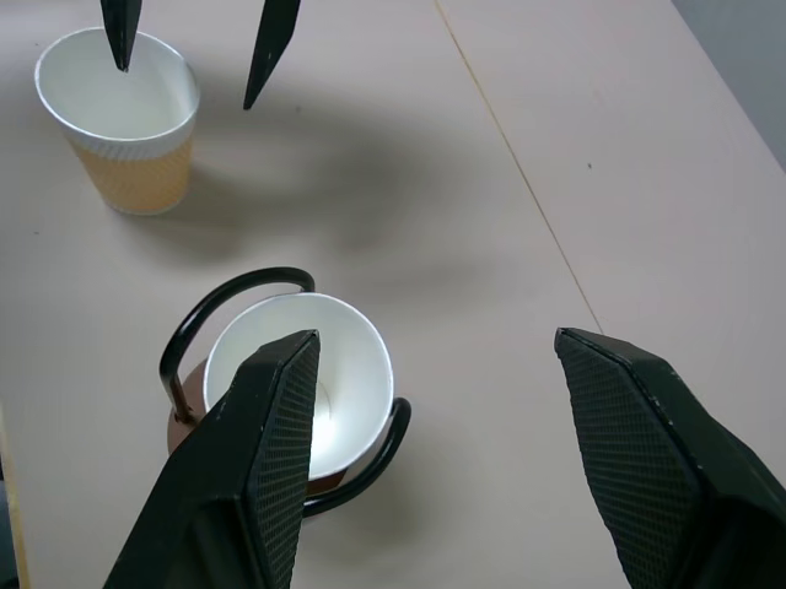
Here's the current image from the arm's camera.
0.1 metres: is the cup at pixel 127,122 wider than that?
nope

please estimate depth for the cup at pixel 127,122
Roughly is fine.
29 centimetres

